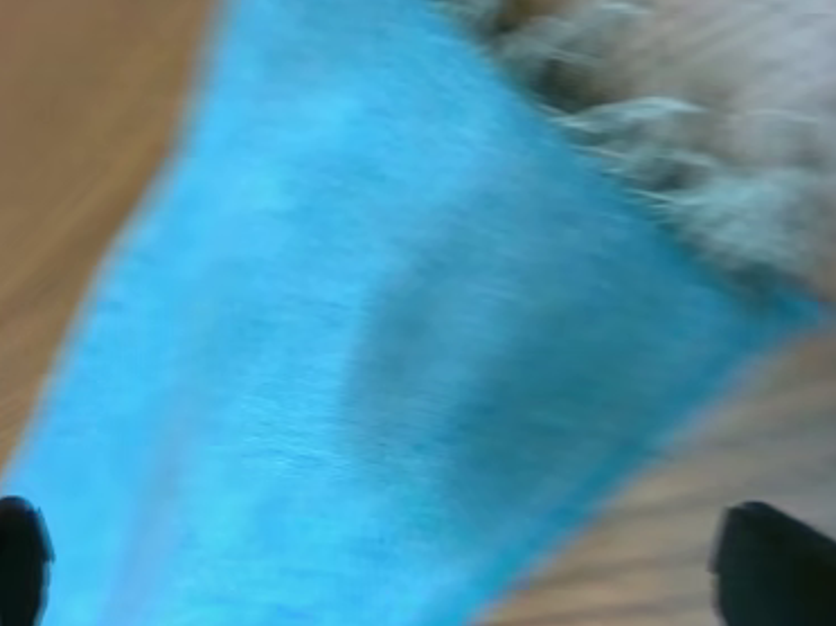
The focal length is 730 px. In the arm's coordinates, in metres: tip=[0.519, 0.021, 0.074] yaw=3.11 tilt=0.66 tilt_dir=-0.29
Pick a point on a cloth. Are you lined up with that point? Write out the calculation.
Cloth: pixel (402, 341)
Going straight down, the gripper lands at: (600, 358)
Offset right in the image ≈ -0.051 m
Offset up in the image ≈ -0.009 m (as if seen from straight overhead; perspective puts the point's pixel above the landing spot)
Image right, in the arm's axes = (cos(yaw), sin(yaw)) = (cos(3.11), sin(3.11)) = (-1.000, 0.032)
Image up, in the arm's axes = (-sin(yaw), cos(yaw)) = (-0.032, -1.000)
Move = offset right × image right + offset up × image up = -0.051 × (-1.000, 0.032) + (-0.009) × (-0.032, -1.000) = (0.051, 0.007) m
New position = tip + move = (0.519, 0.021) + (0.051, 0.007) = (0.570, 0.028) m
Length of the move = √(0.051² + 0.007²) = 0.051 m
Lined up (within 0.02 m)? 0.051 ≥ 0.02, so no
